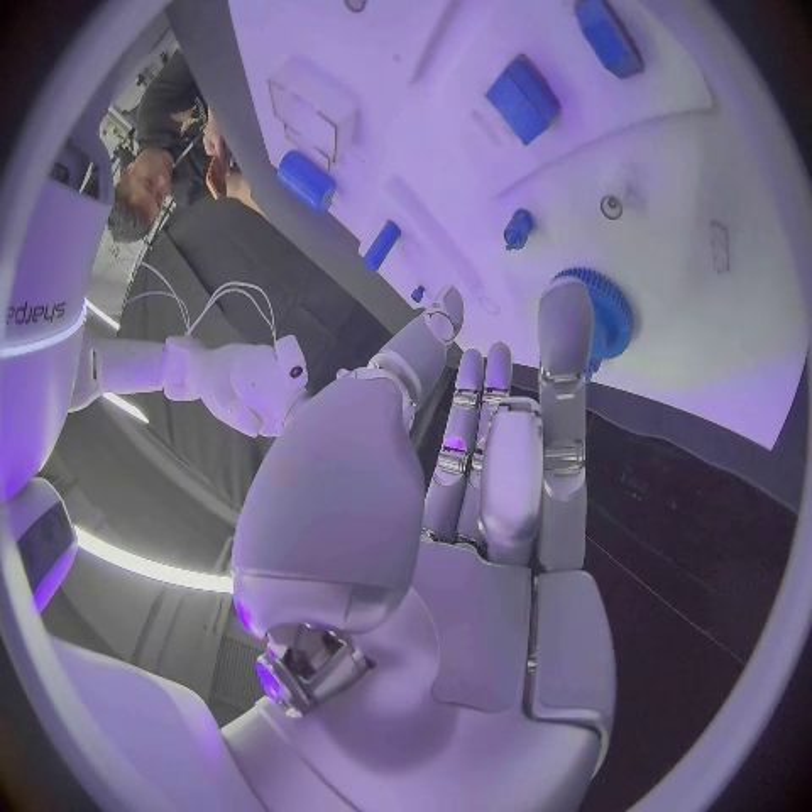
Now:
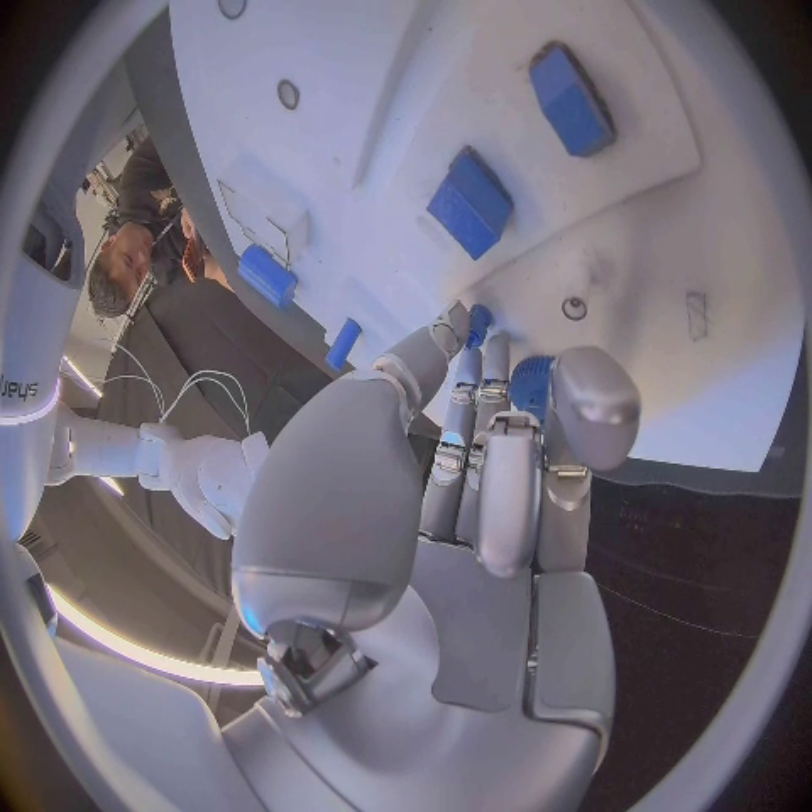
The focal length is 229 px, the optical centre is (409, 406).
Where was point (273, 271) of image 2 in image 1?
[312, 175]
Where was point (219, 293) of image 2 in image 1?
[241, 211]
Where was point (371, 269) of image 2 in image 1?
[418, 166]
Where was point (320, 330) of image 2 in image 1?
[353, 241]
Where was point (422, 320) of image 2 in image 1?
[464, 219]
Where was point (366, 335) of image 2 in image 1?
[404, 239]
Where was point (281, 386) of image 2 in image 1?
[306, 308]
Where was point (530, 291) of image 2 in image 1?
[571, 193]
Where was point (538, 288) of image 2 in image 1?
[579, 191]
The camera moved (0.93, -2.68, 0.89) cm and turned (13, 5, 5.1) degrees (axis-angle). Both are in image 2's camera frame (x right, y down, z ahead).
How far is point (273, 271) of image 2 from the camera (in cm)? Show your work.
In image 1: (312, 175)
Lens distortion: too large to triangulate
Estimated depth ≈ 19.4 cm
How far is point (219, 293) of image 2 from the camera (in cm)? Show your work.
In image 1: (241, 211)
Lens distortion: too large to triangulate
Estimated depth ≈ 109.7 cm
